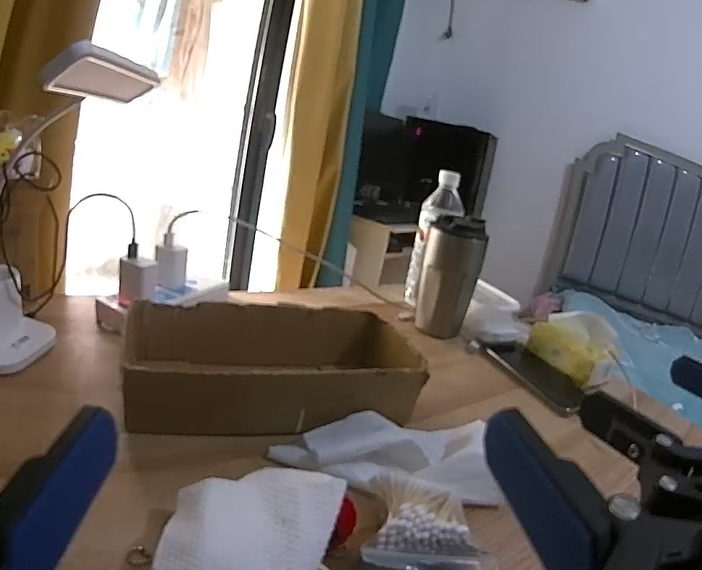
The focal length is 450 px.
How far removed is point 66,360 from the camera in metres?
0.378

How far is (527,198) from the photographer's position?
87.03 inches

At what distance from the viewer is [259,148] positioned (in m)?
1.397

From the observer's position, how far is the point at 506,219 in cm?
226.4

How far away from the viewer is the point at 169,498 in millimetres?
263

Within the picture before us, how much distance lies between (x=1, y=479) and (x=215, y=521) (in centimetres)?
16.9

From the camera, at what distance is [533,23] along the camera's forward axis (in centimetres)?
196.8

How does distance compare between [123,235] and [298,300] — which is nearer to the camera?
[298,300]

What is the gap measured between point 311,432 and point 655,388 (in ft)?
4.538

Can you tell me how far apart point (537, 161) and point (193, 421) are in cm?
227.1

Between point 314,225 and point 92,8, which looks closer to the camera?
point 92,8

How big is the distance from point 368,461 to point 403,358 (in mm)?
124

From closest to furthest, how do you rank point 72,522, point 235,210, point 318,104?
point 72,522 < point 318,104 < point 235,210

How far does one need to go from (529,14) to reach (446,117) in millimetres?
803

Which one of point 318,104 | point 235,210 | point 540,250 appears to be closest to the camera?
point 318,104

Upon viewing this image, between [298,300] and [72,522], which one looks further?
[298,300]

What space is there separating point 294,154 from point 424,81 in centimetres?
142.6

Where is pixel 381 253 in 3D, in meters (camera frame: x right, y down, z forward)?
(0.106, -0.108, 1.537)

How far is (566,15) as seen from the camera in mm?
1886

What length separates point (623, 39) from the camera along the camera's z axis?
179.9cm

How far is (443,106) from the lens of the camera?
7.296 ft

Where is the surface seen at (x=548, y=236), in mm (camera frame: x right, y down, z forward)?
(1075, -259, 2225)

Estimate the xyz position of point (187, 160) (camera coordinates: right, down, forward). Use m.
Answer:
(-0.671, -0.526, 1.714)
